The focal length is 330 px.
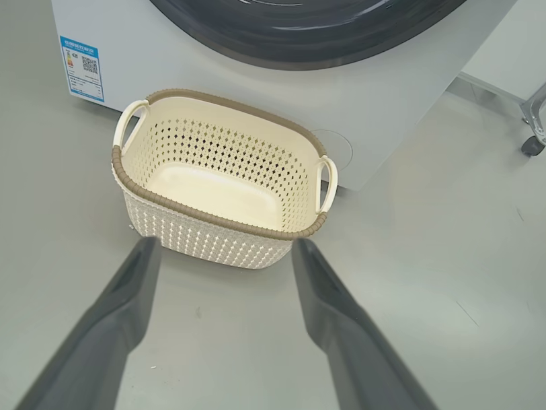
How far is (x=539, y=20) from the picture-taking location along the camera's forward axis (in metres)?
0.948

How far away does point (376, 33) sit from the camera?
398 millimetres

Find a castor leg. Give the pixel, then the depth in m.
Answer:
[534,139], 1.072 m

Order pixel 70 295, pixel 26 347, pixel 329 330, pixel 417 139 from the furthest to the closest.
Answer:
pixel 417 139 → pixel 70 295 → pixel 26 347 → pixel 329 330

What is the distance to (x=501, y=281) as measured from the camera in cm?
71.8

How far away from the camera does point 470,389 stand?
0.542 m

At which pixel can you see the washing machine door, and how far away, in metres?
[312,45], 0.416 metres

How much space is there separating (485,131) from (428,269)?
2.160ft

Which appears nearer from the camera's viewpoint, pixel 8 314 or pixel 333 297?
pixel 333 297

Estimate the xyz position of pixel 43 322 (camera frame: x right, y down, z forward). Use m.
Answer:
(-0.291, 0.149, 0.378)

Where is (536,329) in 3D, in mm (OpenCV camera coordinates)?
(506, 241, 671)

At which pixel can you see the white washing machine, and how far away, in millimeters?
(393, 97), 511 millimeters

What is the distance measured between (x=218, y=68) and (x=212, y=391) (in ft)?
1.506

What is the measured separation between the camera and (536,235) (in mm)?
857

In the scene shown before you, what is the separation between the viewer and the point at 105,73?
0.532 meters

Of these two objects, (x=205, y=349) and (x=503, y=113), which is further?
(x=503, y=113)

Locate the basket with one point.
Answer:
(218, 216)

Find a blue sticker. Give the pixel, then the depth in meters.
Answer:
[80, 68], 0.529 meters

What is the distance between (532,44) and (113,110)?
114.2cm

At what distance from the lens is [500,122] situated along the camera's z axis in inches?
45.73

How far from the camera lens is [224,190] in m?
0.606

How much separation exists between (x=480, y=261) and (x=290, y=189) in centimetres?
45.0
